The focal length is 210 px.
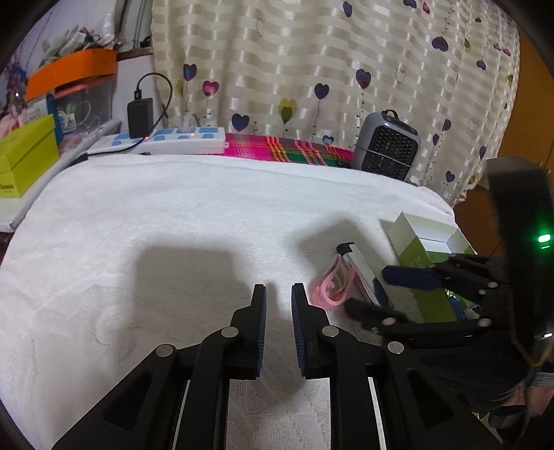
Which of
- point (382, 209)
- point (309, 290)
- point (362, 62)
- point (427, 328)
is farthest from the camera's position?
point (362, 62)

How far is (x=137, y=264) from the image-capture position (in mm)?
141

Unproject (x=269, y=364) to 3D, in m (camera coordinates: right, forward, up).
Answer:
(-0.005, 0.117, -0.082)

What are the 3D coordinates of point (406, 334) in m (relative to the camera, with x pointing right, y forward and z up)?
(0.070, 0.090, -0.054)

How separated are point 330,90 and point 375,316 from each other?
1.781 ft

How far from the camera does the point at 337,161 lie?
39.9 cm

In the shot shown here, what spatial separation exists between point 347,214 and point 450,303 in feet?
0.507

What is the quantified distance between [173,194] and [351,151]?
428 millimetres

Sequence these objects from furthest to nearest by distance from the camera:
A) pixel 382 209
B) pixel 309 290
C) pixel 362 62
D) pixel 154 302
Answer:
1. pixel 362 62
2. pixel 382 209
3. pixel 309 290
4. pixel 154 302

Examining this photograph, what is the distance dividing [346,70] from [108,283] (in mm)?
670

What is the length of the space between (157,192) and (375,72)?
2.186 feet

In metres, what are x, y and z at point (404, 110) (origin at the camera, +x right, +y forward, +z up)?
(0.437, 0.535, 0.421)

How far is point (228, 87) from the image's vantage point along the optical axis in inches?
16.47

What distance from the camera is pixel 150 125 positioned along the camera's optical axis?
0.930ft

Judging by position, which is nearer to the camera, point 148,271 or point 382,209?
point 148,271

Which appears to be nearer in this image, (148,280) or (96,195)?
(148,280)

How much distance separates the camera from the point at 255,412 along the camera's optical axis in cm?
9.3

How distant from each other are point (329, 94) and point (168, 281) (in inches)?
21.75

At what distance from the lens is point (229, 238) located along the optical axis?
0.181 metres

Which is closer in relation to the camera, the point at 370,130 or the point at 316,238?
the point at 316,238

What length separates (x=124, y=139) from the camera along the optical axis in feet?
0.889

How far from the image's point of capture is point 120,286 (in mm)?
124

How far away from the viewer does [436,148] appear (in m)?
0.679
